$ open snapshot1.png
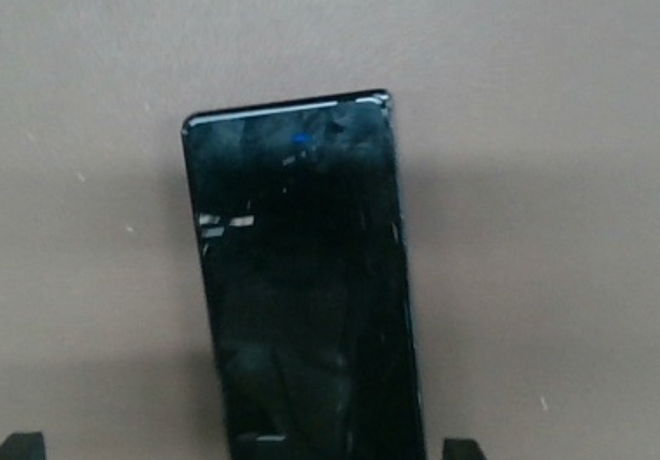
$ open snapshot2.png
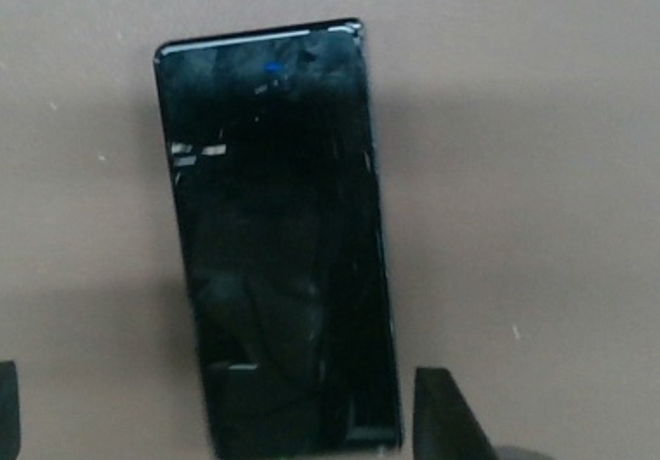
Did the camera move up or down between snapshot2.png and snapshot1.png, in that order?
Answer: up
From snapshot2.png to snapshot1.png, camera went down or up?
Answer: up
